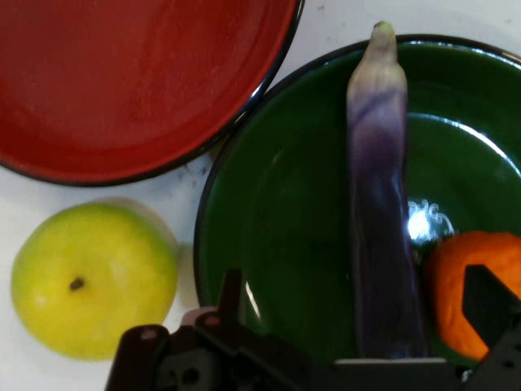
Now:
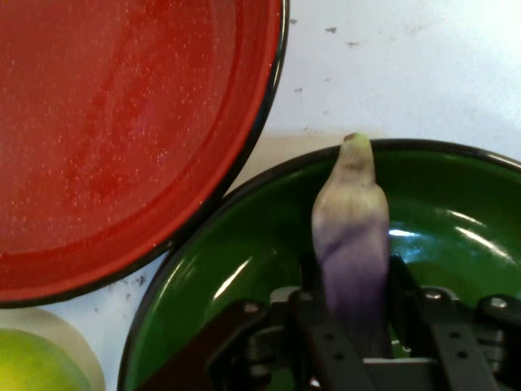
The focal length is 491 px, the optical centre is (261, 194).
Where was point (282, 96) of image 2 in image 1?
[308, 13]
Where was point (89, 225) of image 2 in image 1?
[161, 128]
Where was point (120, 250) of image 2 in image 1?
[189, 139]
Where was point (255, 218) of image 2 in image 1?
[291, 110]
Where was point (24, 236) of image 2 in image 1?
[111, 140]
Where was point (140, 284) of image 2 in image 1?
[203, 174]
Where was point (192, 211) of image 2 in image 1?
[243, 102]
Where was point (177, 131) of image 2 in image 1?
[225, 48]
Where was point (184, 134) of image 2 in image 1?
[230, 50]
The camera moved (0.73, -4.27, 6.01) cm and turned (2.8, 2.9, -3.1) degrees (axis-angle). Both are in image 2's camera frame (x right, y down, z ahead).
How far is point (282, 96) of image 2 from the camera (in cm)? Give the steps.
Same point in image 1: (308, 13)
Lens distortion: small
Corrected for the turn = (308, 13) rotated by (-2.8, -2.9, 3.1) degrees = (291, 43)
Disparity in y = 43 - 96 = -53 px
Pixels from centre = 43 - 194 = -151 px
Depth = (focal length * move down - pixels from centre * move ahead) / disparity = (491 * (-4.27) - (-151) * 6.01) / (-53) = (-2096.57 - (-907.51)) / (-53) = -1189.06 / (-53) = 22.4 cm
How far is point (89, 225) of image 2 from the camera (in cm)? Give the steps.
Same point in image 1: (161, 128)
Lens distortion: small
Corrected for the turn = (161, 128) rotated by (-2.8, -2.9, 3.1) degrees = (139, 146)
Disparity in y = 146 - 225 = -79 px
Pixels from centre = 146 - 194 = -48 px
Depth = (focal length * move down - pixels from centre * move ahead) / disparity = (491 * (-4.27) - (-48) * 6.01) / (-79) = (-2096.57 - (-288.48)) / (-79) = -1808.09 / (-79) = 22.9 cm
